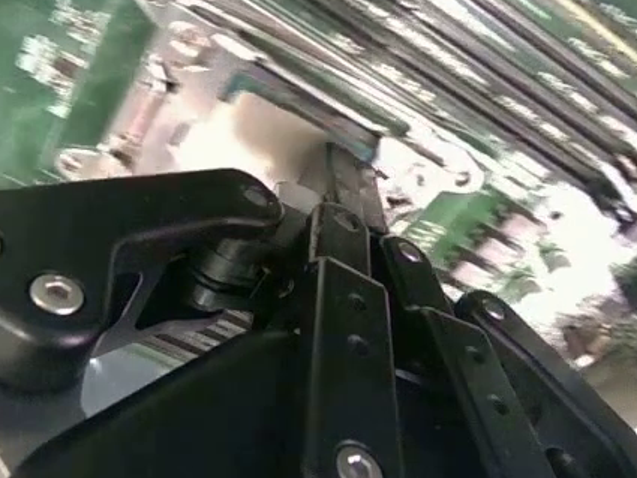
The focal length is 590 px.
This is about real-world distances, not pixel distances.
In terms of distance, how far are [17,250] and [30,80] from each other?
97 mm

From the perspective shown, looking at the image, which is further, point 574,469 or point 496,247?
point 496,247

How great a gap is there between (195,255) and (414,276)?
0.043 m

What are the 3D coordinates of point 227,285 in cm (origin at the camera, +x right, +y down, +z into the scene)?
(-1.7, 0.8, 10.9)

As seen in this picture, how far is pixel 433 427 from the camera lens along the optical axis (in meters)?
0.085

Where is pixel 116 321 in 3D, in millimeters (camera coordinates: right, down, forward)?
(-31, 13, 91)

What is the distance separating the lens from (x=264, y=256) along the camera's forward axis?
112mm

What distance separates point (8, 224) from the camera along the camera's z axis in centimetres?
7.6

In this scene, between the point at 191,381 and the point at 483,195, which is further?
the point at 483,195

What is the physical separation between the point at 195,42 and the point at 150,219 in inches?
2.59

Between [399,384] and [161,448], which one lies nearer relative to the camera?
[161,448]

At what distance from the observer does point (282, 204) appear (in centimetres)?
12.3

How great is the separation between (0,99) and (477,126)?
0.419ft

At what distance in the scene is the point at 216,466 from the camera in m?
0.065

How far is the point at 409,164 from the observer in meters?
0.162

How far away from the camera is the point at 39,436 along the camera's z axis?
0.215ft

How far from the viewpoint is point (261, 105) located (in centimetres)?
14.9

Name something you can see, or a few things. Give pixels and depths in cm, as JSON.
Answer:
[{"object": "cpu", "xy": [270, 132], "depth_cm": 15.4}]
